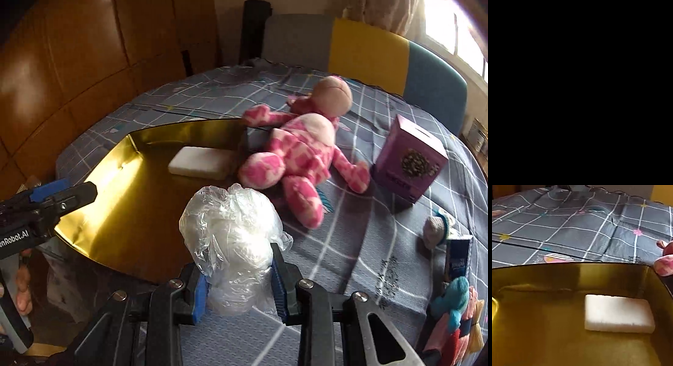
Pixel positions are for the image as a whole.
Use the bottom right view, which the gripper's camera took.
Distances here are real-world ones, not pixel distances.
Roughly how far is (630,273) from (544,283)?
0.461 feet

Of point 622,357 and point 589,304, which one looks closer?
point 622,357

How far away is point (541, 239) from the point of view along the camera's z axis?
496mm

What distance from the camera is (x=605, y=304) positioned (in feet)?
0.939

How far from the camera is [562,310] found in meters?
0.302

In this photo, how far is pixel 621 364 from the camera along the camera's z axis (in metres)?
0.232

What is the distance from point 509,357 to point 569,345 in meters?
0.078

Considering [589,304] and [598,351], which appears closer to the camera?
[598,351]

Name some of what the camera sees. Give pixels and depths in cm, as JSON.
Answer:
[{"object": "white sponge", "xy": [618, 312], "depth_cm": 27.6}]

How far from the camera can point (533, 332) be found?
26.7cm

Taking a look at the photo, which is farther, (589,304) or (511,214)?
(511,214)

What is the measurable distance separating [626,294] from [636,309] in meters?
0.065

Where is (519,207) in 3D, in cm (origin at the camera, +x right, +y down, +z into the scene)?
(-22.0, -24.7, 68.9)

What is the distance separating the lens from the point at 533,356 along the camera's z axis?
236mm

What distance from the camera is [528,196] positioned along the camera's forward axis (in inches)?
30.72

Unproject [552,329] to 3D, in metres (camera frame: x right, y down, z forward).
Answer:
(-0.041, 0.072, 0.273)

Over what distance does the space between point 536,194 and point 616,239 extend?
473 millimetres

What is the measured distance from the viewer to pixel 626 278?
0.341 m
